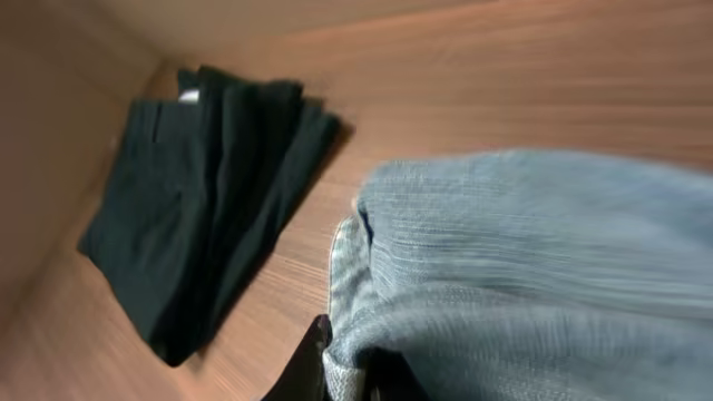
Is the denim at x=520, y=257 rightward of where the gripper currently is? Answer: yes
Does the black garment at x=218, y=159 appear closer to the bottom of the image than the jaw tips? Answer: no
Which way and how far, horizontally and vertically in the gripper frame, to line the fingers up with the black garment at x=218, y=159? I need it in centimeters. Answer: left by 11.5 cm, down by 2.5 cm
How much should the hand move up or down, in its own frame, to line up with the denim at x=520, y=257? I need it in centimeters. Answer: down by 2.9 cm
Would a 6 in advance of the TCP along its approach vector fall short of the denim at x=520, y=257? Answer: no
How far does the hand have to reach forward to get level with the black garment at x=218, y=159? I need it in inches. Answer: 8.6 in
